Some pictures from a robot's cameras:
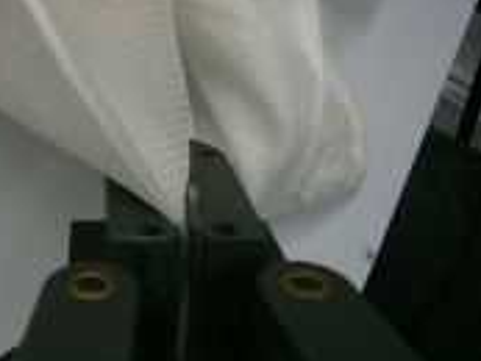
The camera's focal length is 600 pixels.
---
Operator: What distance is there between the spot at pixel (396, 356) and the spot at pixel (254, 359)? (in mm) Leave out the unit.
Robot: 21
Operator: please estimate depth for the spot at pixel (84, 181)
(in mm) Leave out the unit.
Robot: 159
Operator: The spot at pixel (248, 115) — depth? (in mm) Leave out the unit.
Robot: 143
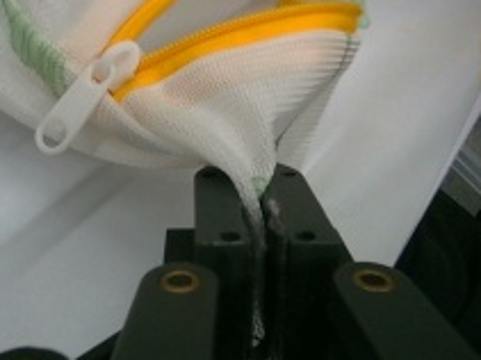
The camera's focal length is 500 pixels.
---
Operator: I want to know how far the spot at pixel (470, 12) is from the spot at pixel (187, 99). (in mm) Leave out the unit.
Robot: 179
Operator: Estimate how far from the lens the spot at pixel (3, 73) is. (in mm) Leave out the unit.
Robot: 91
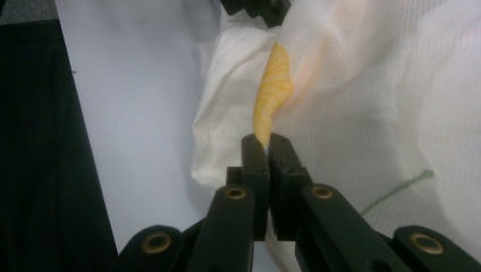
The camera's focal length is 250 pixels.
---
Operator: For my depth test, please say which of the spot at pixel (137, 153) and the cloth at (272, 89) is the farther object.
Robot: spot at pixel (137, 153)
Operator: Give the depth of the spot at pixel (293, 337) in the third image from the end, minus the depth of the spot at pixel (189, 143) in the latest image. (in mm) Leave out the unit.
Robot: -141
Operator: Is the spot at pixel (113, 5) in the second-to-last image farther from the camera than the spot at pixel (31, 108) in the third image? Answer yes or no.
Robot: No
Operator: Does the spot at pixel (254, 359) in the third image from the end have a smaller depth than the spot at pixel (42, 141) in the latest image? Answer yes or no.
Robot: Yes
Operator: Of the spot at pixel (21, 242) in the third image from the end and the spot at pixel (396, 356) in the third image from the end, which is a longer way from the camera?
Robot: spot at pixel (21, 242) in the third image from the end
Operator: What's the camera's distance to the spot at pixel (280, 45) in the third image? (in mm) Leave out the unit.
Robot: 160
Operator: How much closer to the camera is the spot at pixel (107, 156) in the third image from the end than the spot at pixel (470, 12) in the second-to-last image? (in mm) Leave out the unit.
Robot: 135
